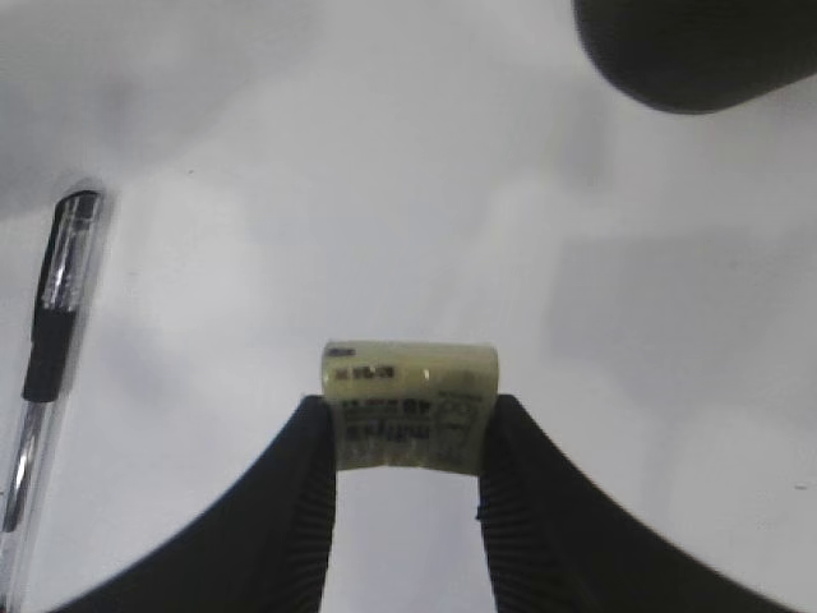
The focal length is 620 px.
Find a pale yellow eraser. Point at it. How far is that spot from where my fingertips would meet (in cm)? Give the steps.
Where the fingertips would meet: at (405, 414), depth ≈ 12.1 cm
Pale yellow eraser: at (409, 406), depth ≈ 11.3 cm
Ahead = object depth - fingertip depth = 11.3 - 12.1 = -0.8 cm
Right of the fingertips ≈ 0.1 cm
Down from the fingertips ≈ -0.3 cm
Straight-line distance = sqrt(ahead^2 + right^2 + down^2) = sqrt((-0.8)^2 + 0.1^2 + (-0.3)^2) = 0.9 cm
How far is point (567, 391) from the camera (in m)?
0.209
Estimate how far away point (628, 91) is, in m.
0.200
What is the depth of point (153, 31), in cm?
19.9
